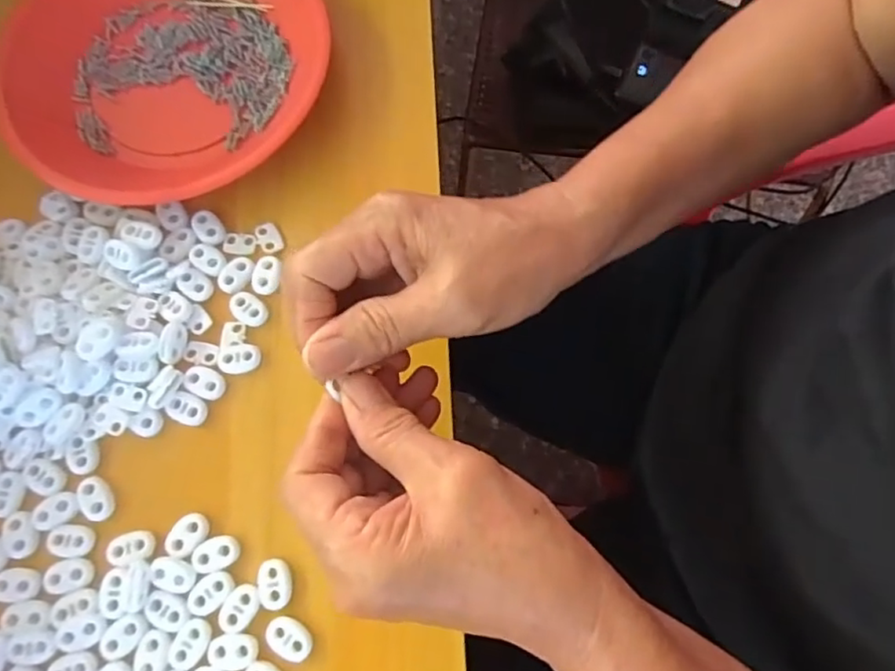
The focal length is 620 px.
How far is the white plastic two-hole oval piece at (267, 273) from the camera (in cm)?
34.3
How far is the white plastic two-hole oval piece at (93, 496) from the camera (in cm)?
30.9
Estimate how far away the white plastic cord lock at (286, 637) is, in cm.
28.8
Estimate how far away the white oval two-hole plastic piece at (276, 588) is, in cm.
29.6
